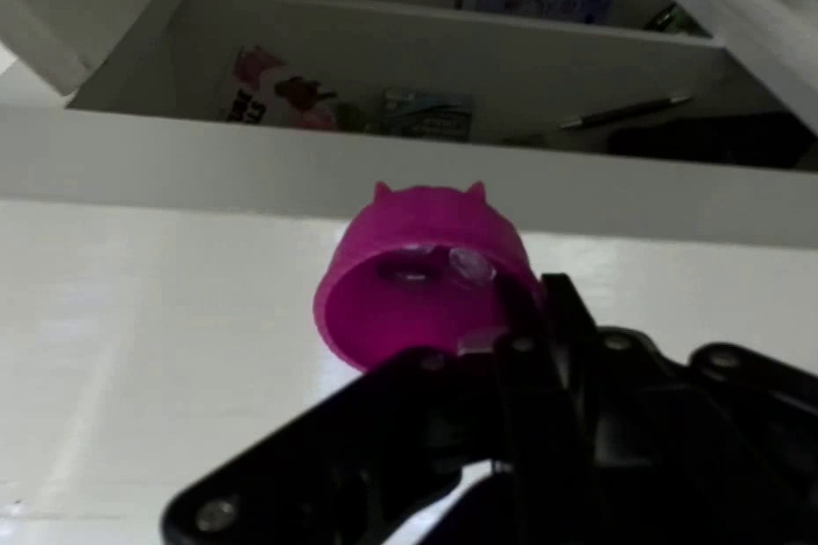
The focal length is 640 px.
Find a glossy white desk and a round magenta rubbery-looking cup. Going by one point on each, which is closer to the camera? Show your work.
Glossy white desk: pixel (187, 299), depth ≈ 26.5 cm
Round magenta rubbery-looking cup: pixel (425, 219), depth ≈ 15.5 cm
Depths: 15.5 < 26.5
Closer to the camera: round magenta rubbery-looking cup
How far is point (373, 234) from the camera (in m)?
0.155
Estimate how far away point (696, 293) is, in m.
0.279
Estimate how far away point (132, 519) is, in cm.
37.1
